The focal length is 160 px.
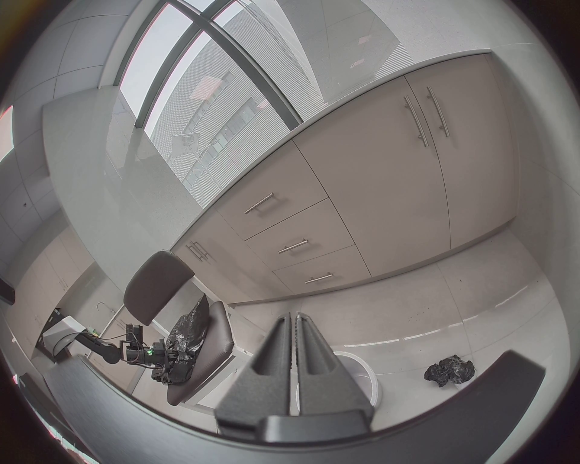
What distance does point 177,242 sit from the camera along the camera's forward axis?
921 millimetres

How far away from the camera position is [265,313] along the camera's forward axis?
1.079 meters

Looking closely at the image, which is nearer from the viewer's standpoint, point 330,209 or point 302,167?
point 302,167

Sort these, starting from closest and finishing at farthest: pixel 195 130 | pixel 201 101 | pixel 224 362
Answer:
pixel 224 362 → pixel 201 101 → pixel 195 130

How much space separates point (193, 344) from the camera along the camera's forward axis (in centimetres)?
39.9

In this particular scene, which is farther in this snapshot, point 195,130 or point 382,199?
point 195,130

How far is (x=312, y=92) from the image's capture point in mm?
677

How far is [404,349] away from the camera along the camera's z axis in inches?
16.71

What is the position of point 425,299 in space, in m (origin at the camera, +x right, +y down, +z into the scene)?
(0.580, 0.288, 0.511)

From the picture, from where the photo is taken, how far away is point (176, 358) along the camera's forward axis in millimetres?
354

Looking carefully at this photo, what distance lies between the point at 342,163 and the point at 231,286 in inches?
40.36

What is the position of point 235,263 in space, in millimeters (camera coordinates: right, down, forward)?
(-312, 182, 863)

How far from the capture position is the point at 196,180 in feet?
3.918

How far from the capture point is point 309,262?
0.709m

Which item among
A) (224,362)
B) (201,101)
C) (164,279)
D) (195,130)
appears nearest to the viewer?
(224,362)

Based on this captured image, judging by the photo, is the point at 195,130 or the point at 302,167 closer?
the point at 302,167

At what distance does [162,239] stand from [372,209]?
1.432m

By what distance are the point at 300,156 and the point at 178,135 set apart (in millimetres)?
1207

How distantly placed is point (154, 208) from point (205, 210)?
0.851m

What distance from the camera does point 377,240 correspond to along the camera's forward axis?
55.4 centimetres

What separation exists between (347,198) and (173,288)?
0.816m

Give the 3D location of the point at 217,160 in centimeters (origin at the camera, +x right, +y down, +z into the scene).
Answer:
(-54.5, -53.2, 104.1)

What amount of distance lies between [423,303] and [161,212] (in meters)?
1.828
